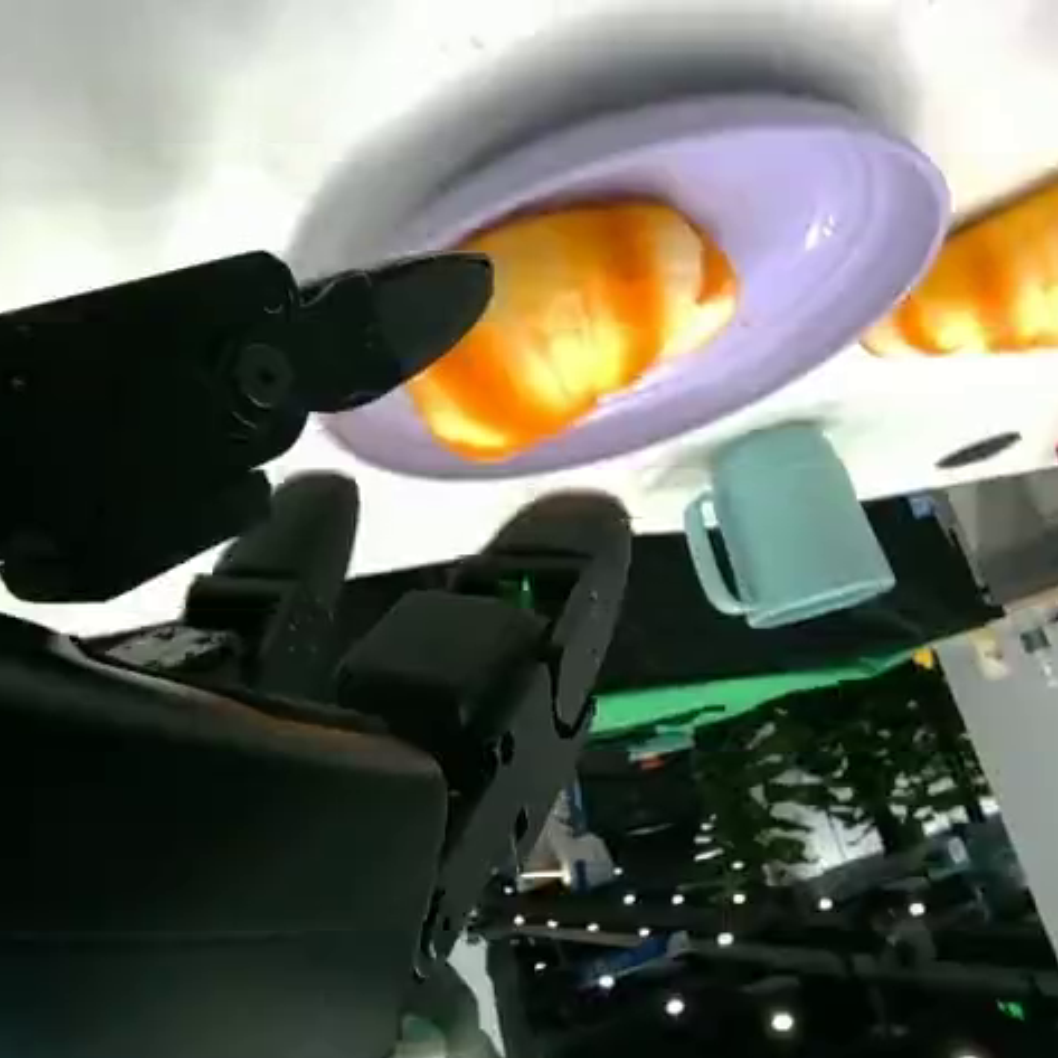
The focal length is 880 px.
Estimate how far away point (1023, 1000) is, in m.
3.603
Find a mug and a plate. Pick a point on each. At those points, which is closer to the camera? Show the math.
Mug: pixel (804, 549), depth ≈ 43.7 cm
Plate: pixel (828, 211), depth ≈ 25.8 cm
Comparison: 25.8 < 43.7
Answer: plate
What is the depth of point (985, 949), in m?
3.764
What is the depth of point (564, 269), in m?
0.218
